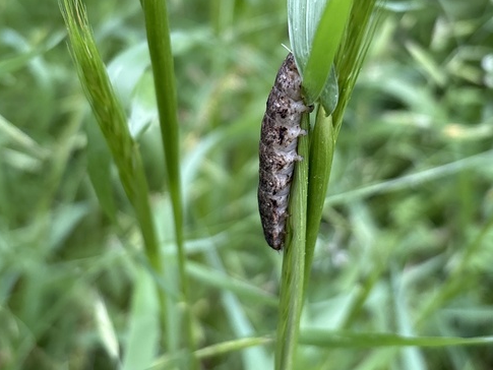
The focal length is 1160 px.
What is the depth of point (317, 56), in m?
0.179
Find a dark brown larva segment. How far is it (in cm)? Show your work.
Location: (280, 150)
Endpoints: (271, 246), (291, 53)
Span in pixels = sqrt((291 - 271)**2 + (246 - 53)**2) = 194 px
Real span ~ 3.5 cm
Distance from the camera = focal length * real span / span in pixels = 1160 * 3.5 / 194 = 20.9 cm
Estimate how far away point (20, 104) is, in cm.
46.9
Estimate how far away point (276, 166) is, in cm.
20.4
